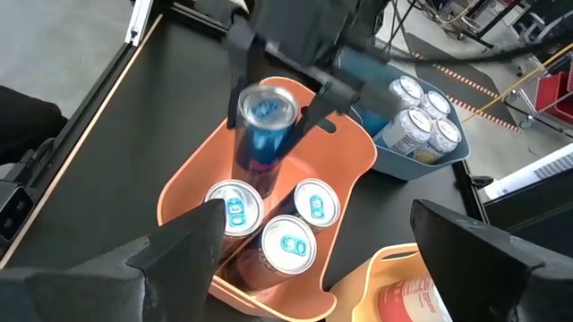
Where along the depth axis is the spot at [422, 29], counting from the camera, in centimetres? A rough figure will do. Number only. 369
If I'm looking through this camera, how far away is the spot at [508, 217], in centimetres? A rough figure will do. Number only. 140
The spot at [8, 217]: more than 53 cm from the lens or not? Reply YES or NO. NO
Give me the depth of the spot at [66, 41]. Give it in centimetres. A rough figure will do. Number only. 138
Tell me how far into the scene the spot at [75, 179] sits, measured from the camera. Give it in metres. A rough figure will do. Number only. 0.33
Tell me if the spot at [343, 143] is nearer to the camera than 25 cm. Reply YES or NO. NO
